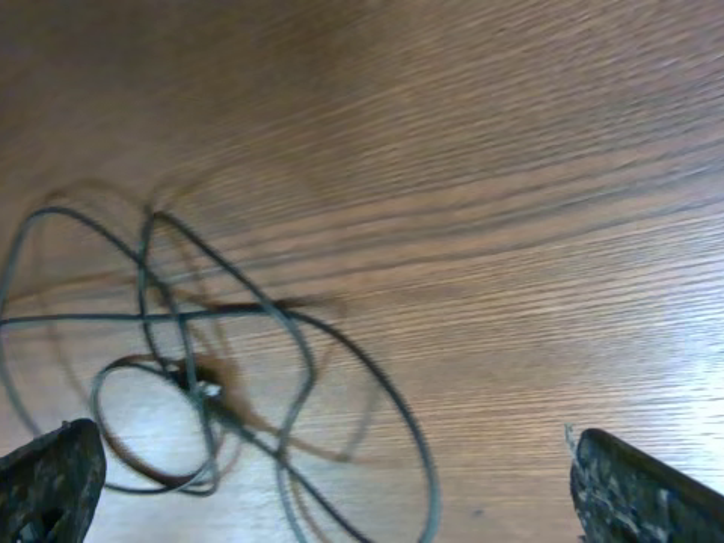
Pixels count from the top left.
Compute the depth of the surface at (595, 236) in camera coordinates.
0.181 metres.

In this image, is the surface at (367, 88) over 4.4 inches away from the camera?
Yes

